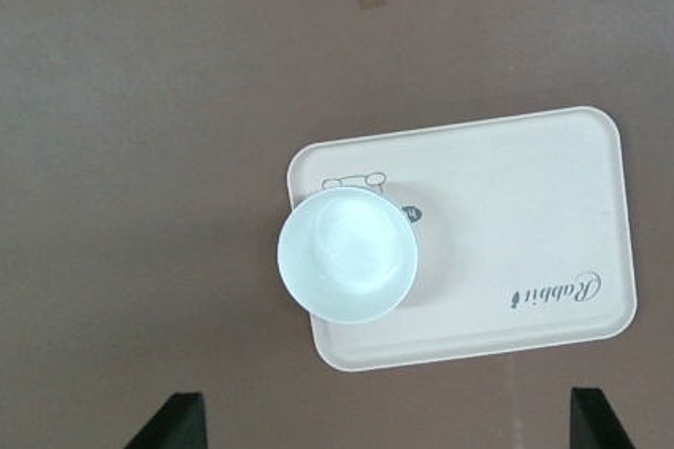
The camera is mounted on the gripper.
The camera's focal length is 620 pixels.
the white bowl at pixel x=348, y=254 distance along gripper axis:
39.6 cm
left or right the white bowl at pixel x=348, y=254:
left
the cream tray at pixel x=552, y=241 horizontal side vs hand:
right
